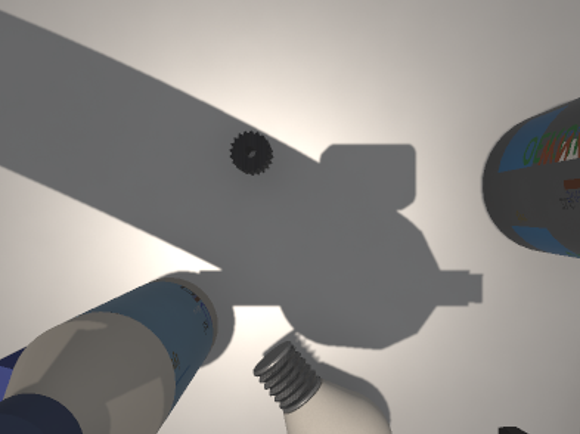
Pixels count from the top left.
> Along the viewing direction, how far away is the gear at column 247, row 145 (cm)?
24.2
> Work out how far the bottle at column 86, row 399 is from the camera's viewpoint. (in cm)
13.4
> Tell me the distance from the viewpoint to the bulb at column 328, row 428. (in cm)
21.7
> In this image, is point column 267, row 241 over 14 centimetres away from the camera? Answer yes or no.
yes
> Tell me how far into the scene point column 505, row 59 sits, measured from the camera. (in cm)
25.8
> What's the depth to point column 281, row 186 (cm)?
26.2
